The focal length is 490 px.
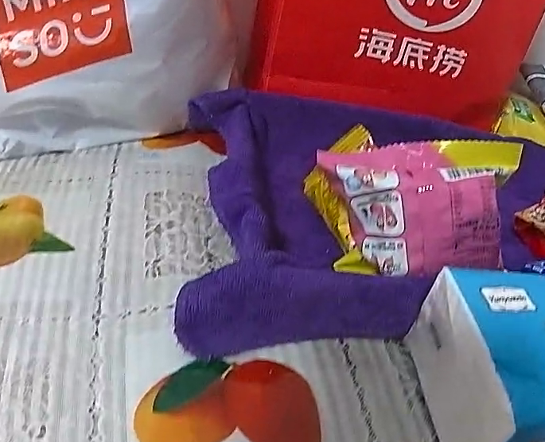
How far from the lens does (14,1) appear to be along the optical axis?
26.5 cm

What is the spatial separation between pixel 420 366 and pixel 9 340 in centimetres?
20.5

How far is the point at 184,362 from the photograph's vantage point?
216 millimetres

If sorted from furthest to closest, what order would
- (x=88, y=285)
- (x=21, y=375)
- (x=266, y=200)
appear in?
(x=266, y=200), (x=88, y=285), (x=21, y=375)

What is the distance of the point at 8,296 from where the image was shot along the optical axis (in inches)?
9.15

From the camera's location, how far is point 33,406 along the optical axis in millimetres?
187

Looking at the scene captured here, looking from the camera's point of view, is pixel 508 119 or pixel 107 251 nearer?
pixel 107 251

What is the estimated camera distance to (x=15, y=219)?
0.918ft

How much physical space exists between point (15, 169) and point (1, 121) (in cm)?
3.8

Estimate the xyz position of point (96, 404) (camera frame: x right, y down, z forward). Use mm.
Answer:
(-79, 76, 193)

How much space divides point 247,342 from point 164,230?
0.316 ft

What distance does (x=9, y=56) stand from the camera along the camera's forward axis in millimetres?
282

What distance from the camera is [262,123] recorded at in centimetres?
37.3

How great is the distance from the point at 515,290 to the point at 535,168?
26.7 cm

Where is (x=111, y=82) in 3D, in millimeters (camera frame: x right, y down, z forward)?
(-109, -99, 314)

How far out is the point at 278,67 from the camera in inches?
14.87

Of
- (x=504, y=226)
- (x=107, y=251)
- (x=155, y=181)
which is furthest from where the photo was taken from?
(x=504, y=226)

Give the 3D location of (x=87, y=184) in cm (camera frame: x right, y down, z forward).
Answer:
(-12.5, -3.0, 31.7)

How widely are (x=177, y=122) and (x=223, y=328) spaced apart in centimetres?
20.4

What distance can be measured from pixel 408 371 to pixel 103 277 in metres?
0.168

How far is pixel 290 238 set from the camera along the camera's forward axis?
293mm

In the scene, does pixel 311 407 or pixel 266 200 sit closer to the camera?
pixel 311 407

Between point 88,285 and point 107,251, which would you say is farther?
point 107,251
